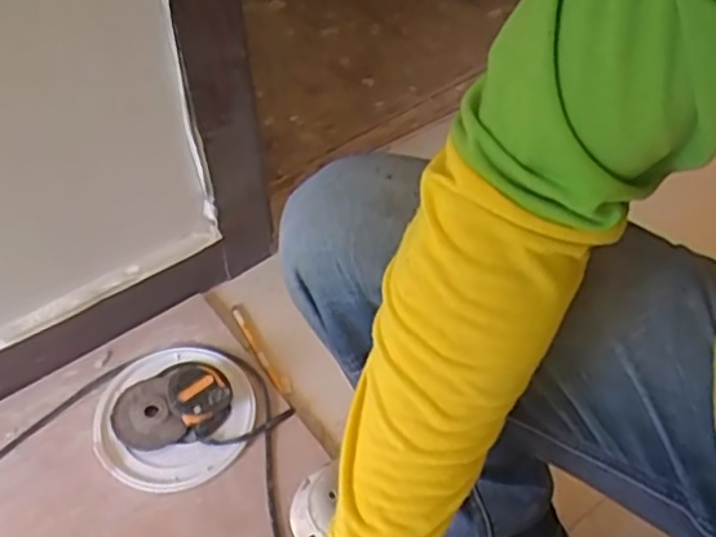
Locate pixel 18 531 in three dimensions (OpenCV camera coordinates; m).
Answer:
(-0.339, 0.263, 0.745)

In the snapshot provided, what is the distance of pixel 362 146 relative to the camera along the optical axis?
3.678 ft

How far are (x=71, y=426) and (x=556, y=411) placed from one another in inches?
23.08

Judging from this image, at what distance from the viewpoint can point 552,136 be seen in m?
0.31

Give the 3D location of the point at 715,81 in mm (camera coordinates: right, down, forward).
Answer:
(127, -66, 265)

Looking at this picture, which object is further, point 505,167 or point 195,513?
point 195,513

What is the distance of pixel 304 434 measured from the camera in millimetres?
812

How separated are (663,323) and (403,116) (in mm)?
762

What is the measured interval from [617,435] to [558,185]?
7.85 inches

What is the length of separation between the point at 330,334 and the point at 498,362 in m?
0.12

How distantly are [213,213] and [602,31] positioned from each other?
2.118 feet

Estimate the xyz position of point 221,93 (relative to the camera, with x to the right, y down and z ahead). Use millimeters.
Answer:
(-139, -179, 761)

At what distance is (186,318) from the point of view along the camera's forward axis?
3.009ft

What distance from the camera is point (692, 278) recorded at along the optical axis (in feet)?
1.52

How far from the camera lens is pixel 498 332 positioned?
1.182 ft

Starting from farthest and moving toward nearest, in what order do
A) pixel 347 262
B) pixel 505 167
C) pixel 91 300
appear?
pixel 91 300
pixel 347 262
pixel 505 167

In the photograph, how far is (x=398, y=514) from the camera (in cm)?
36.7

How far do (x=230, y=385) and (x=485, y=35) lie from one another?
822 mm

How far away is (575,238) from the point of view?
14.32 inches

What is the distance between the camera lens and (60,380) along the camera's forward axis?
2.780ft

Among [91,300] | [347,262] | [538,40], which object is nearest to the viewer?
[538,40]

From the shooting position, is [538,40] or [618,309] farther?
[618,309]

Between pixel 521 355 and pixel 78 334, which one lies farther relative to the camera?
pixel 78 334
